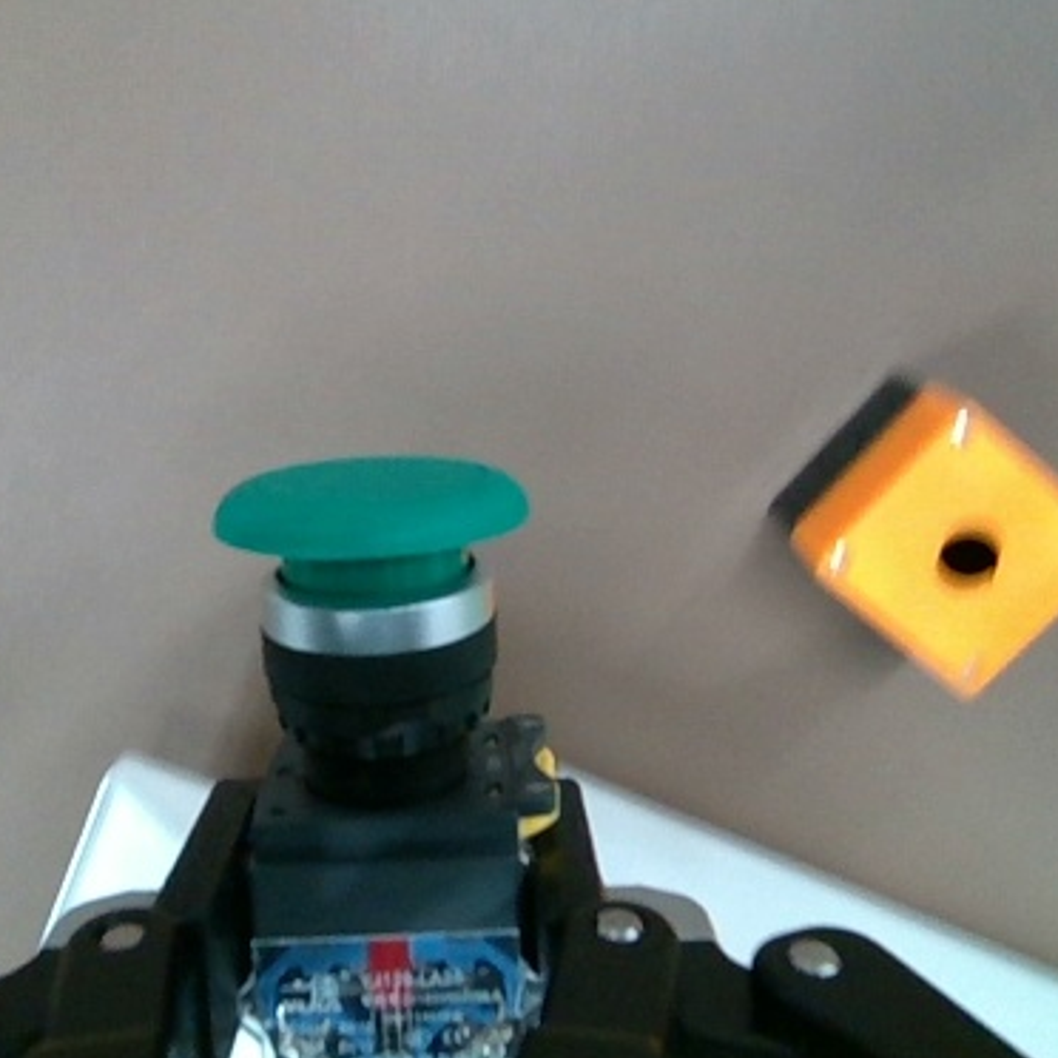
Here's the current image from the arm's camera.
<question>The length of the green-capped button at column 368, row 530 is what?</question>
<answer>36 millimetres</answer>
